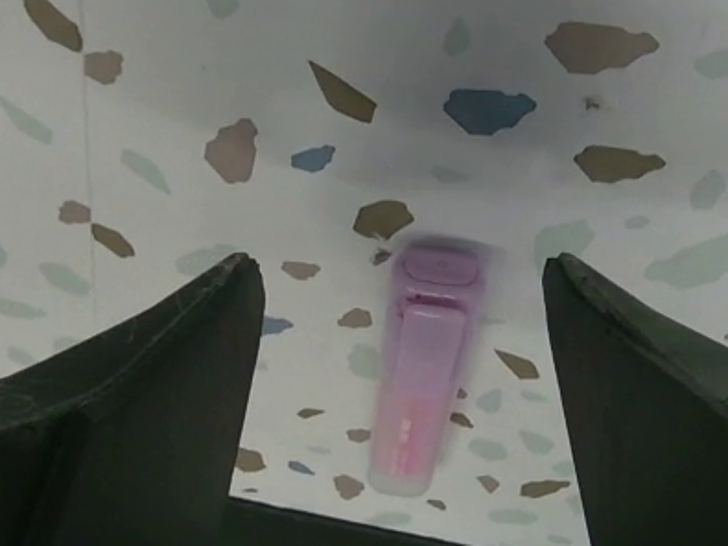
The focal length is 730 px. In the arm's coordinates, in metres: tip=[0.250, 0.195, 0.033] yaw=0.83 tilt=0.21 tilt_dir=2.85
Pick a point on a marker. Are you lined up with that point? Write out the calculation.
Marker: pixel (422, 373)
Where the gripper would land: (412, 183)
Offset right in the image ~ 0.005 m
Offset up in the image ~ -0.051 m
Image right, in the arm's axes = (cos(yaw), sin(yaw)) = (cos(0.83), sin(0.83)) = (0.675, 0.738)
Image up, in the arm's axes = (-sin(yaw), cos(yaw)) = (-0.738, 0.675)
Move = offset right * image right + offset up * image up = 0.005 * (0.675, 0.738) + (-0.051) * (-0.738, 0.675) = (0.041, -0.031) m
New position = tip + move = (0.250, 0.195) + (0.041, -0.031) = (0.291, 0.164) m
Distance to move = sqrt(0.041**2 + (-0.031)**2) = 0.051 m
Lined up (within 0.02 m)? 0.051 >= 0.02, so no
